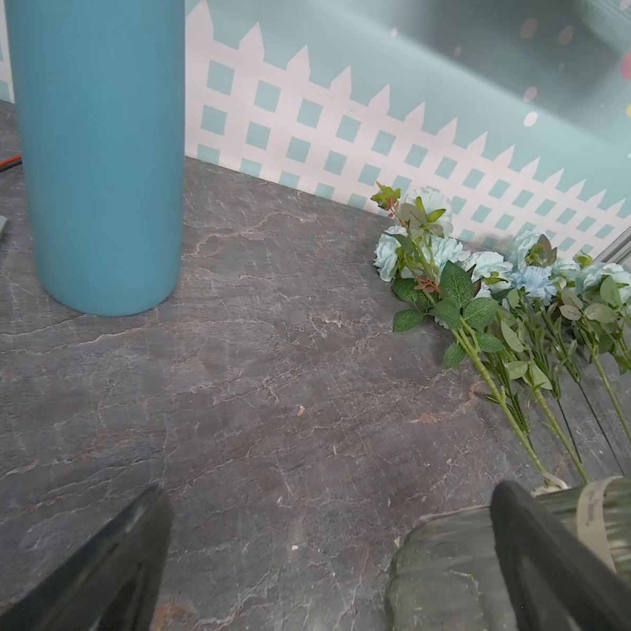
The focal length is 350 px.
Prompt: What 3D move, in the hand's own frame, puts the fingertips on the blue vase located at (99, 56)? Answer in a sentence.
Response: The fingertips need to go 10.6 centimeters to the left, 11.1 centimeters up and 13.1 centimeters forward.

